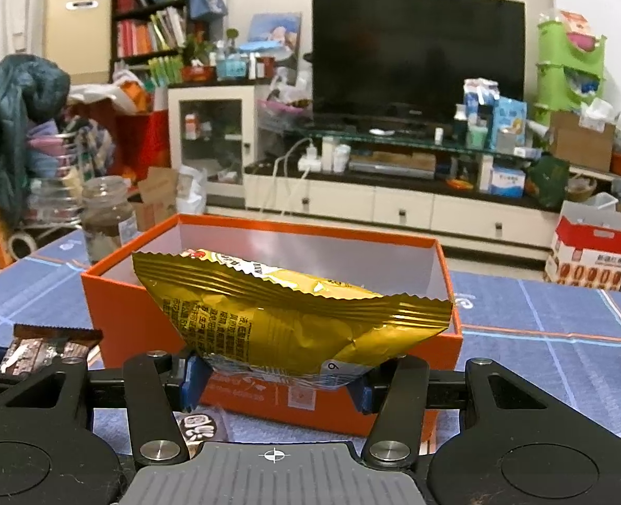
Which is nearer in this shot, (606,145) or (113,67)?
(606,145)

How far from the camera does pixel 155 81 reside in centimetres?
194.3

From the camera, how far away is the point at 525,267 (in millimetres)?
1490

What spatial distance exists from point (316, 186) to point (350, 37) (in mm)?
754

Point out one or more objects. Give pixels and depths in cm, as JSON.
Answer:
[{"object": "gold snack bag", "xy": [287, 321], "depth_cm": 9.5}]

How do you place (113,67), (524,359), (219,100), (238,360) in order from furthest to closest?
1. (113,67)
2. (219,100)
3. (524,359)
4. (238,360)

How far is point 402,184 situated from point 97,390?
5.020ft

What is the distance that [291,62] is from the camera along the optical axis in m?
1.97

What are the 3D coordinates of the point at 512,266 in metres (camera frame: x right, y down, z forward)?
(0.859, 0.061, 1.499)

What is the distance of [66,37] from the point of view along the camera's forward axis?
1.78 m

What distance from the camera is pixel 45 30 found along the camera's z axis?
5.528ft

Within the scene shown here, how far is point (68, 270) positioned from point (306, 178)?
1.20 meters

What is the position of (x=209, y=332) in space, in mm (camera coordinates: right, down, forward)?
(-27, 21, 99)

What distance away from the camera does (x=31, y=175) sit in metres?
1.22

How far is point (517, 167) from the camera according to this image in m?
1.41

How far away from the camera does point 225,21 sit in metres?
2.00

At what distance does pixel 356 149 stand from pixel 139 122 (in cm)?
104.8

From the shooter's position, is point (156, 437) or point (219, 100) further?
point (219, 100)
